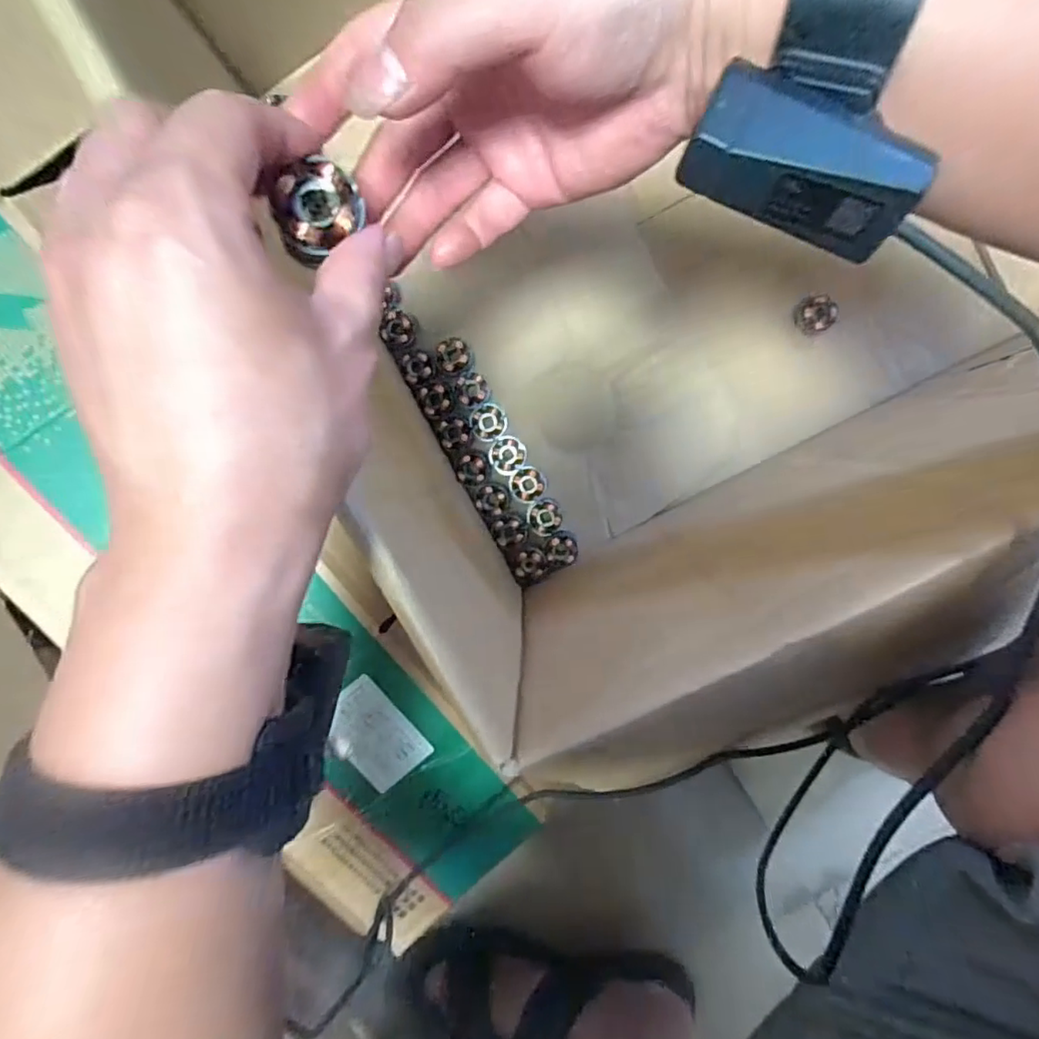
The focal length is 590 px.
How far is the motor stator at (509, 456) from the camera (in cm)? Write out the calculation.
Endpoints: (507, 435), (507, 476)
Actual size ~ 3.4 cm
Size in pixels = 476 - 435 = 41 px
Depth = focal length * actual size / size in pixels = 590 * 3.4 / 41 = 48.9 cm
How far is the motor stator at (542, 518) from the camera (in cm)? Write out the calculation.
Endpoints: (544, 497), (544, 535)
Actual size ~ 3.1 cm
Size in pixels = 535 - 497 = 38 px
Depth = focal length * actual size / size in pixels = 590 * 3.1 / 38 = 48.1 cm
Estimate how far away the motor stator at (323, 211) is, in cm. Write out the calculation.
Endpoints: (281, 241), (354, 180)
Actual size ~ 3.1 cm
Size in pixels = sqrt((354 - 281)**2 + (241 - 180)**2) = 95 px
Depth = focal length * actual size / size in pixels = 590 * 3.1 / 95 = 19.3 cm
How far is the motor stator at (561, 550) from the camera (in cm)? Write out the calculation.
Endpoints: (561, 530), (561, 568)
Actual size ~ 3.1 cm
Size in pixels = 568 - 530 = 38 px
Depth = focal length * actual size / size in pixels = 590 * 3.1 / 38 = 48.1 cm
